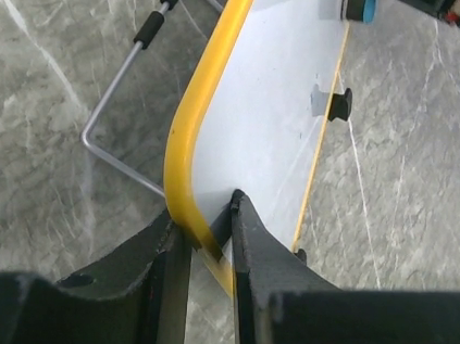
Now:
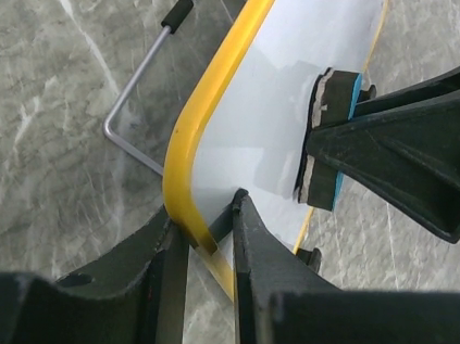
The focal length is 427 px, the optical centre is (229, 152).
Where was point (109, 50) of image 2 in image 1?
[68, 63]
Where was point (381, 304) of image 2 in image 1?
on the gripper
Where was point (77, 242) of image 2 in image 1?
[50, 259]
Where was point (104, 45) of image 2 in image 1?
[62, 58]
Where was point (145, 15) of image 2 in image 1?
[102, 24]
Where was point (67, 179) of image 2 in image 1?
[35, 197]
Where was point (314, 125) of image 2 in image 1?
moved
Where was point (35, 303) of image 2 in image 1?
on the gripper
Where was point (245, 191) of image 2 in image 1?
moved
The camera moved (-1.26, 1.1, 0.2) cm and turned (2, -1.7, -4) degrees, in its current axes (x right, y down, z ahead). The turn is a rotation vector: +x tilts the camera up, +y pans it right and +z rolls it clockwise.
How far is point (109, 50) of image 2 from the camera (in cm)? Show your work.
Match in image 1: (68, 63)
Lens distortion: small
With the camera's turn undone = (68, 63) rotated by (-2, 1.7, 4) degrees = (89, 69)
Shift in x = 89 − 109 = -20 px
Pixels from centre = 89 − 229 = -140 px
Depth = (focal length × move right − pixels from centre × move ahead) / shift = (427 × (-1.26) − (-140) × 0.2) / (-20) = (-538.02 − (-28)) / (-20) = -510.02 / (-20) = 25.5 cm
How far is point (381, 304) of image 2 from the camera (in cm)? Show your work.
Match in image 1: it moves with the camera, so can't triangulate
Depth ≈ 3.3 cm
